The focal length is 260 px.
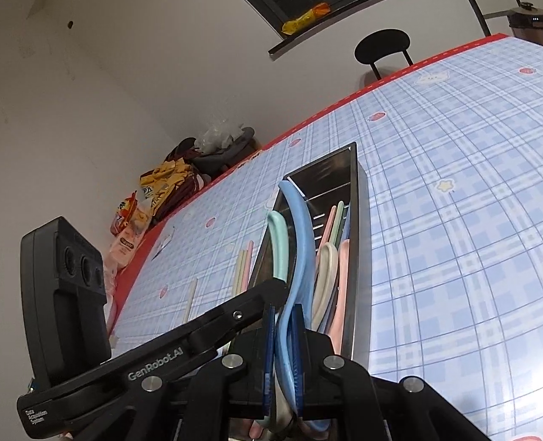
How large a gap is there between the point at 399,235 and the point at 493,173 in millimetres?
105

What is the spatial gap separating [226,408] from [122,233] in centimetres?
97.1

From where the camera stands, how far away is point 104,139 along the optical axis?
41.44 inches

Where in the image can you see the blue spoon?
[298,238]

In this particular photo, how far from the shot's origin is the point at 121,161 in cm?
110.5

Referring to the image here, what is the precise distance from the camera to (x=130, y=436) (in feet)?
0.133

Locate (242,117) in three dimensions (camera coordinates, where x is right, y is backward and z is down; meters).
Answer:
(-0.156, -1.303, -0.548)

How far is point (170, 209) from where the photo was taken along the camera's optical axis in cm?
96.5

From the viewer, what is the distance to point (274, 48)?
1.030m

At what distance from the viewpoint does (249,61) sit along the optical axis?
1.103m

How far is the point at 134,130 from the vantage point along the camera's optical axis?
1223 mm

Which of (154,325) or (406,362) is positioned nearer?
(406,362)

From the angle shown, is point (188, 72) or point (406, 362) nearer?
point (406, 362)

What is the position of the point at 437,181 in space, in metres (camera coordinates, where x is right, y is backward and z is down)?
(0.148, -0.198, -0.038)

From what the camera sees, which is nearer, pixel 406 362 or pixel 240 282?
pixel 406 362

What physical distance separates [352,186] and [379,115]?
0.223 metres

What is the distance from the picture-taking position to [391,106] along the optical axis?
350 mm

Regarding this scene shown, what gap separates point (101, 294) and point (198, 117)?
4.473 feet
